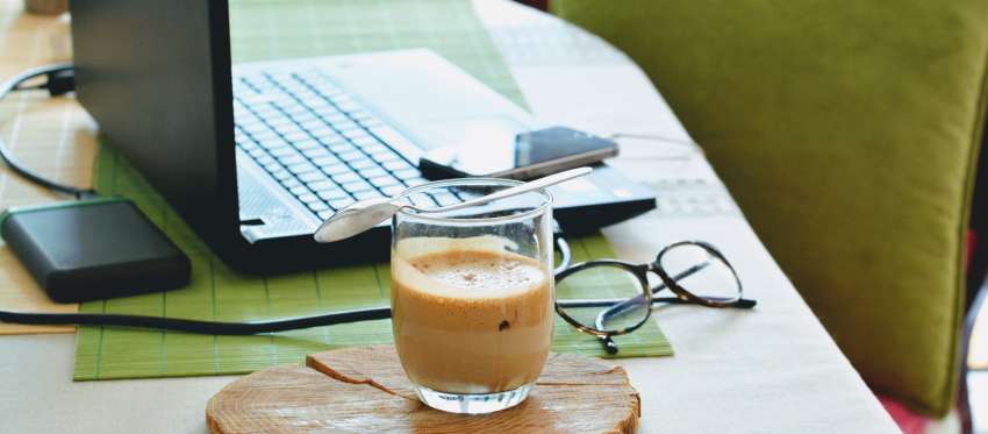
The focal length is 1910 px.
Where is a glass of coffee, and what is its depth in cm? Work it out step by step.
Location: (472, 294)
Endpoints: (470, 413), (477, 178)
Size in the image = √((477 − 470)² + (413 − 178)²) = 235 px
Physical size ≈ 10.0 cm
Depth = focal length × physical size / size in the image = 1910 × 10.0 / 235 = 81.3 cm
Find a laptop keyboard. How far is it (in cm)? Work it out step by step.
Location: (317, 140)
Endpoints: (234, 89), (452, 203)
Size in the image = √((452 − 234)² + (203 − 89)²) = 246 px
Physical size ≈ 14.4 cm
Depth = focal length × physical size / size in the image = 1910 × 14.4 / 246 = 111.8 cm
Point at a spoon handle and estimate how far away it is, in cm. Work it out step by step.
Location: (517, 190)
Endpoints: (423, 210), (592, 169)
Size in the image = √((592 − 423)² + (210 − 169)²) = 174 px
Physical size ≈ 7.5 cm
Depth = focal length × physical size / size in the image = 1910 × 7.5 / 174 = 82.3 cm
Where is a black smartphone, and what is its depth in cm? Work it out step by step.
Location: (518, 155)
Endpoints: (419, 166), (616, 146)
Size in the image = √((616 − 419)² + (166 − 146)²) = 198 px
Physical size ≈ 11.3 cm
Depth = focal length × physical size / size in the image = 1910 × 11.3 / 198 = 109.0 cm
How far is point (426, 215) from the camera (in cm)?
81.2
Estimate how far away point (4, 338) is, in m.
0.914
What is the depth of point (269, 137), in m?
1.127
